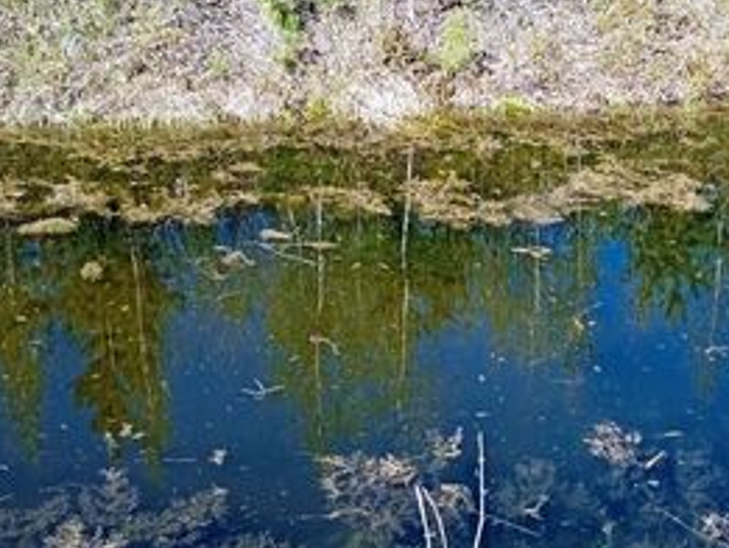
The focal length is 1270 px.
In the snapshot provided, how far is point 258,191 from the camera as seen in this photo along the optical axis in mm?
12240

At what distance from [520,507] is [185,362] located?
9.47 feet

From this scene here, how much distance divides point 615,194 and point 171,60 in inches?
225

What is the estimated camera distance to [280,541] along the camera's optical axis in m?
6.97

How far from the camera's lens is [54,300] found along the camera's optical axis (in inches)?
390

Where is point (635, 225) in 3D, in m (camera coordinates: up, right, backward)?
(0.45, 2.50, -11.54)

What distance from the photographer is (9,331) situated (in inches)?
372

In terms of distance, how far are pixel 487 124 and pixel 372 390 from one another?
261 inches

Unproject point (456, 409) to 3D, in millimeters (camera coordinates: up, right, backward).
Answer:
(-892, 608, -8320)

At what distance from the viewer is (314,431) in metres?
8.06

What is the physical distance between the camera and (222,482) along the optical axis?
753cm

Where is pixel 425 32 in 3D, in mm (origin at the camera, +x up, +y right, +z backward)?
(3024, 779, -15944)

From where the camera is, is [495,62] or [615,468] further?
[495,62]

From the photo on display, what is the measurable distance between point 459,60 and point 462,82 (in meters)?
0.27

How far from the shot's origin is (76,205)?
11771 mm

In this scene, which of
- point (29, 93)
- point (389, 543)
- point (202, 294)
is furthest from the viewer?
point (29, 93)

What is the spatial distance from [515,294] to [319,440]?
2.68 meters

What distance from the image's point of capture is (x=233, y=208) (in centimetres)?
1182

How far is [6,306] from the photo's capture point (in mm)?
9846

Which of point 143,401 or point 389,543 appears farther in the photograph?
point 143,401

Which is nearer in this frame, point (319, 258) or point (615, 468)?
point (615, 468)

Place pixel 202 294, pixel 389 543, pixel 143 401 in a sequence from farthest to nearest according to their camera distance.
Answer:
pixel 202 294, pixel 143 401, pixel 389 543

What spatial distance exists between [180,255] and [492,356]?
305 cm
